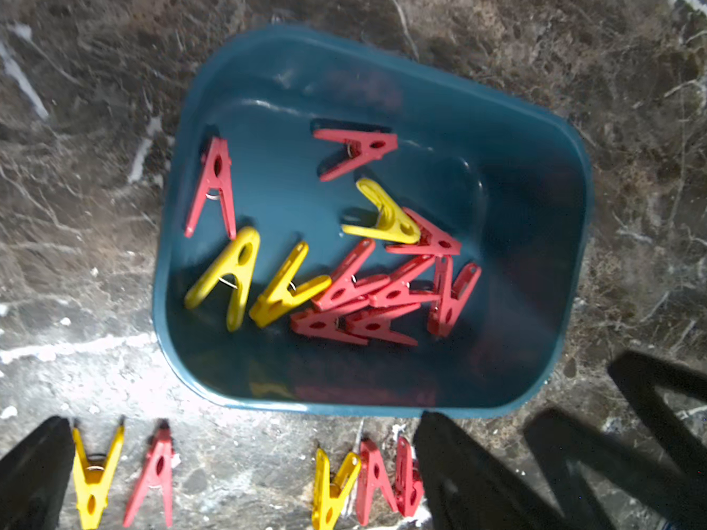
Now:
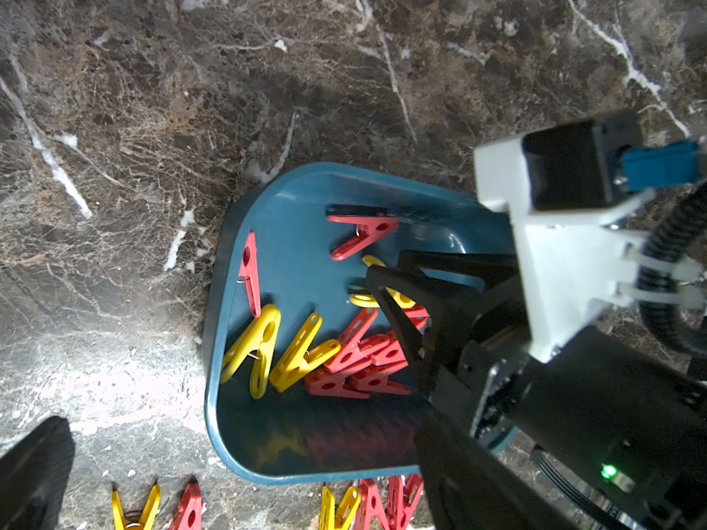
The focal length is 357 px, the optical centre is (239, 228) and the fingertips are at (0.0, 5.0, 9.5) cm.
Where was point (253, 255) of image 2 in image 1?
[225, 166]
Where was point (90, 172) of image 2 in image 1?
[46, 67]
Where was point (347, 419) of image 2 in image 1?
[340, 364]
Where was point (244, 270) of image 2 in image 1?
[215, 182]
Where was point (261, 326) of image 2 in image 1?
[235, 248]
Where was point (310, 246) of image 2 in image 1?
[294, 165]
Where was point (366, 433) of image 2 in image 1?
[358, 375]
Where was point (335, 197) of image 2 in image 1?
[322, 107]
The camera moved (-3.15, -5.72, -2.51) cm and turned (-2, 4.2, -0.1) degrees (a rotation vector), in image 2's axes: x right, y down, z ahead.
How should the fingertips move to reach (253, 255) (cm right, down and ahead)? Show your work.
In image 1: (225, 166)
Lens distortion: small
Corrected for the turn = (225, 166) rotated by (2, -4.2, 0.1) degrees = (199, 153)
Parallax in y = 153 − 255 = -102 px
Pixels from centre = 153 − 228 = -75 px
Depth = (focal length × move down − pixels from centre × move ahead) / parallax = (357 × (-5.72) − (-75) × (-2.51)) / (-102) = (-2042.04 − 188.25) / (-102) = -2230.29 / (-102) = 21.9 cm
Right of the camera = (x − centre x) × depth / focal length = (253 − 239) × 21.9 / 357 = 0.9 cm
Down from the camera = (y − centre y) × depth / focal length = (255 − 228) × 21.9 / 357 = 1.7 cm
From the fingertips = (right, down, depth) − fingertips = (0.9, 1.7, 21.9) − (0.0, 5.0, 9.5) = (0.9, -3.3, 12.4) cm
Between the fingers? no
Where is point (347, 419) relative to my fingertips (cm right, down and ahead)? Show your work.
In image 1: (340, 364)
Lens distortion: small
Corrected for the turn = (340, 364) rotated by (2, -4.2, 0.1) degrees = (311, 348)
Parallax in y = 348 − 419 = -71 px
Pixels from centre = 348 − 228 = 120 px
Depth = (focal length × move down − pixels from centre × move ahead) / parallax = (357 × (-5.72) − 120 × (-2.51)) / (-71) = (-2042.04 − (-301.2)) / (-71) = -1740.84 / (-71) = 24.5 cm
Right of the camera ≈ 7.4 cm
Down from the camera ≈ 12.4 cm
From the fingertips = (right, down, depth) − fingertips = (7.4, 12.4, 24.5) − (0.0, 5.0, 9.5) = (7.4, 7.4, 15.0) cm
Between the fingers? no
